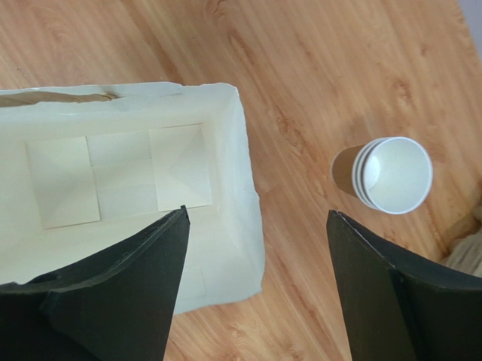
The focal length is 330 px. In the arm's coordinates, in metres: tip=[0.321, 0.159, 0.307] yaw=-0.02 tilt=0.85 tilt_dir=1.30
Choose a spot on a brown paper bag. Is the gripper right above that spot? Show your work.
Brown paper bag: pixel (246, 177)
Where the gripper would land: (245, 208)
Offset right in the picture: about 0.000 m
Offset up in the picture: about 0.017 m
Picture right, in the arm's axes = (cos(yaw), sin(yaw)) = (cos(-0.02), sin(-0.02)) = (1.000, -0.020)
Picture up, in the arm's axes = (-sin(yaw), cos(yaw)) = (0.020, 1.000)
Move = offset right * picture right + offset up * picture up = 0.000 * (1.000, -0.020) + 0.017 * (0.020, 1.000) = (0.000, 0.017) m
New position = tip + move = (0.321, 0.159) + (0.000, 0.017) = (0.321, 0.176) m
Length of the move = sqrt(0.000^2 + 0.017^2) = 0.017 m
Lined up (within 0.02 m)? 0.017 < 0.02, so yes
